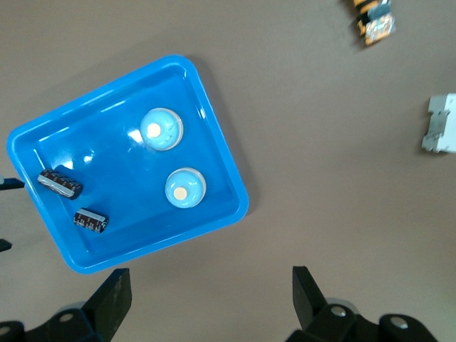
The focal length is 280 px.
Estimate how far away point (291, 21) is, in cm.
38.9
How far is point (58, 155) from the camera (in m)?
0.454
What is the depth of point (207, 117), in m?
0.395
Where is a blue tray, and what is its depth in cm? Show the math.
Location: (87, 139)
Edges: (93, 91), (162, 248)
Size in pixels = sqrt((162 - 93)**2 + (248 - 91)**2) = 171 px
Real size ~ 25.8 cm
Depth = focal length * real size / size in pixels = 280 * 25.8 / 171 = 42.2 cm
